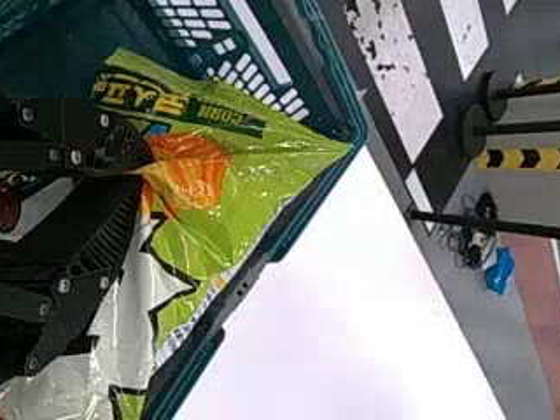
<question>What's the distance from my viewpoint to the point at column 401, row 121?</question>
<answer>1.90 meters</answer>
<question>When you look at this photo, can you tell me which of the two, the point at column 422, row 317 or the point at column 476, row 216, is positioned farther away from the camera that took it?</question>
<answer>the point at column 476, row 216</answer>
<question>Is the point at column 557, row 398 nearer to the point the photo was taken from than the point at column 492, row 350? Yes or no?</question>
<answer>no</answer>
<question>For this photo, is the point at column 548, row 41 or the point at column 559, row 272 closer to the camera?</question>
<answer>the point at column 548, row 41</answer>
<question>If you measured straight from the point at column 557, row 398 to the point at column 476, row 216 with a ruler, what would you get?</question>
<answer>3.63 meters</answer>
